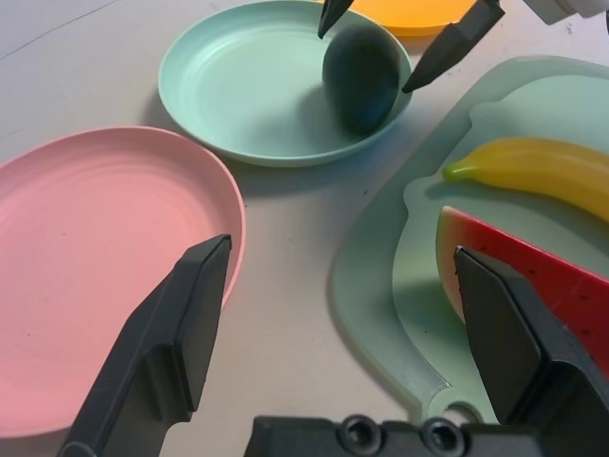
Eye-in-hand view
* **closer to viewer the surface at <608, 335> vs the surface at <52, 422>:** the surface at <608, 335>
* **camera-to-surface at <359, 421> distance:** 6.0 cm
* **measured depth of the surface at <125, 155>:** 29.2 cm
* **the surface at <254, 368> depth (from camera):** 21.2 cm
